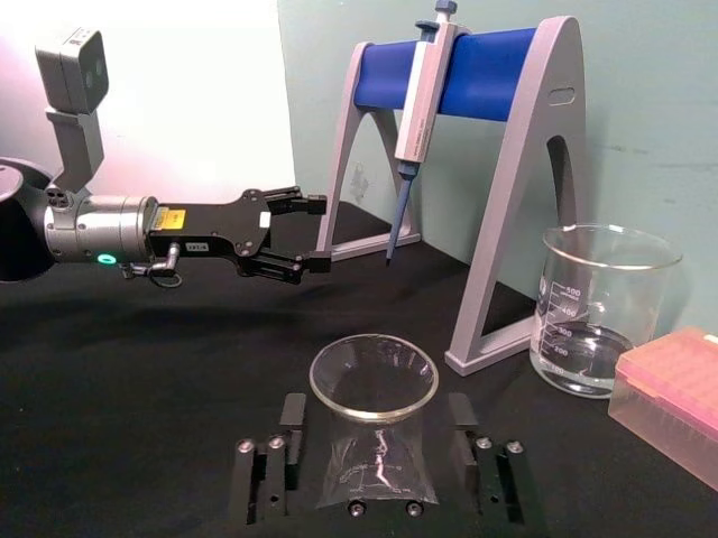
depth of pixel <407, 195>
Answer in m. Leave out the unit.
0.428
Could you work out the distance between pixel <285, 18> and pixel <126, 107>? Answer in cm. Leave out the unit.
38.6
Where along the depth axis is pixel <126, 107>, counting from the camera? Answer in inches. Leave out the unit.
36.4
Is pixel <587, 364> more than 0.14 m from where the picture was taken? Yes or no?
yes
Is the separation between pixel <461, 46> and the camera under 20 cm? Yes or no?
no
